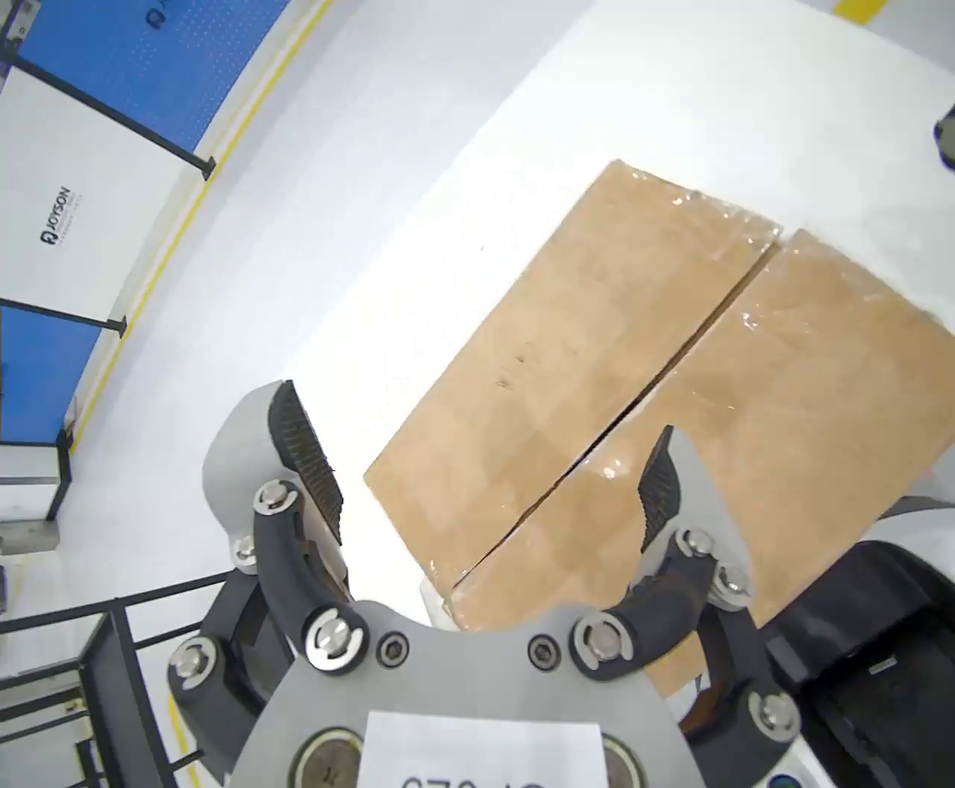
- Sanity check: how long is the box at (633, 360) really? (in cm) Return JSON.
- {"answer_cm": 30.9}
